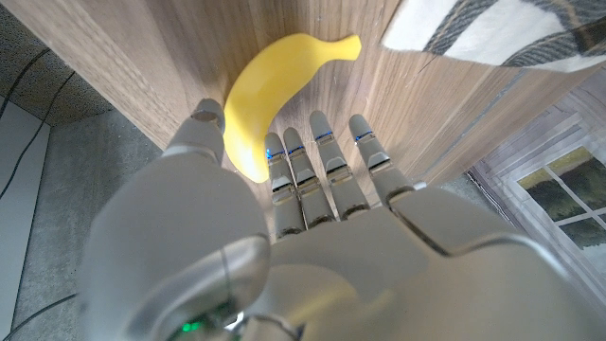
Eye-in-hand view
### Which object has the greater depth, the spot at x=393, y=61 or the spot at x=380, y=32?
The spot at x=393, y=61 is the more distant one.

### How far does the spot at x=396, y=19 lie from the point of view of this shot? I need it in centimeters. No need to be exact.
About 16 cm.

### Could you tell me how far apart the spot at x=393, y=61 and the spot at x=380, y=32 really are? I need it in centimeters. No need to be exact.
Close to 4 cm.

